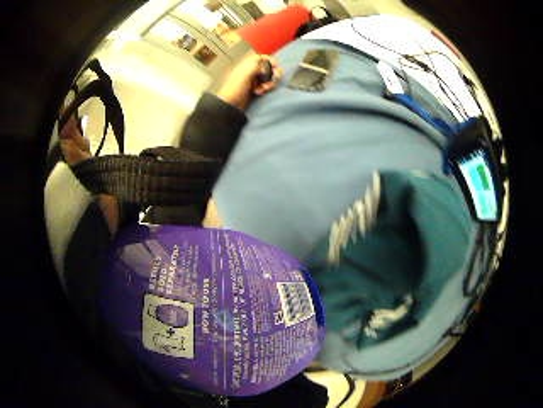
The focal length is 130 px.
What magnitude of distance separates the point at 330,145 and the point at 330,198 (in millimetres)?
73

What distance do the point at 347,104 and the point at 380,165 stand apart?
0.12m

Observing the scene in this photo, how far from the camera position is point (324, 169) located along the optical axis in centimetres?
14.9

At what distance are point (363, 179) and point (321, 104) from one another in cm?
15.2

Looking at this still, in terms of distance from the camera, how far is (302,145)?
0.574ft

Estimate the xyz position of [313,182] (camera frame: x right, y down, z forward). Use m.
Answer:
(0.045, -0.017, 0.152)

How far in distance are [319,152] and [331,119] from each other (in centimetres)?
6.3

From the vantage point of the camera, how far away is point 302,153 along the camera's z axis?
170 mm

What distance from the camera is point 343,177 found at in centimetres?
13.5

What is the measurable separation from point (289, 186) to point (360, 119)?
0.14m

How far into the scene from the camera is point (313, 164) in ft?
0.52

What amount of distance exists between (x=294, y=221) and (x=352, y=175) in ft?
0.28

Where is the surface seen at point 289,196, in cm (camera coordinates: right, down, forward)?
(1.7, 0.0, 16.2)

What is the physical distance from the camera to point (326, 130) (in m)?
0.17

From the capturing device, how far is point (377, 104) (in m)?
0.13

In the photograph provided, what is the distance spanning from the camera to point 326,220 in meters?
0.13

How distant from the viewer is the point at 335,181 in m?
0.14

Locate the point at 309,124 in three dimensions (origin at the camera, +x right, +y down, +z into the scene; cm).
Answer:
(5.3, -11.2, 18.1)
